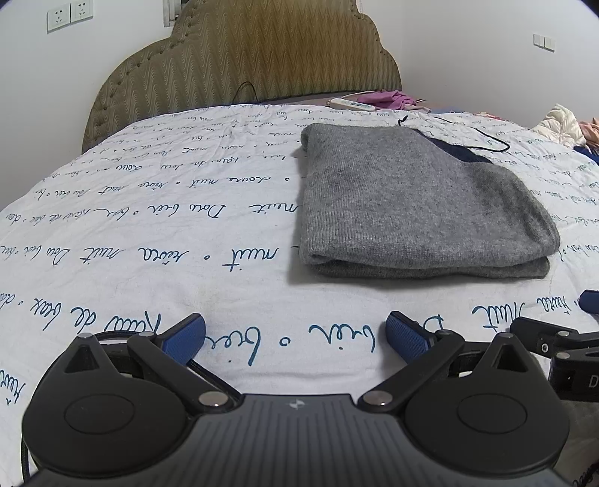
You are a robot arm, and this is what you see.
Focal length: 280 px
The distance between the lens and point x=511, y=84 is 49.5 inches.
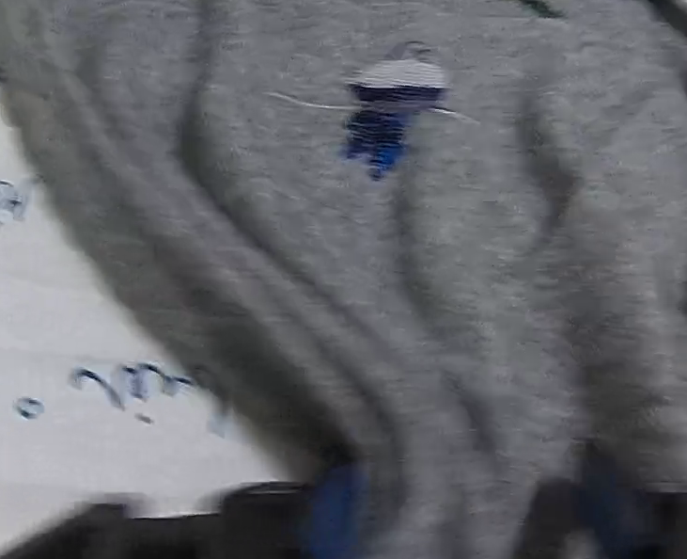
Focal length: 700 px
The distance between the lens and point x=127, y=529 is 3.5 inches.
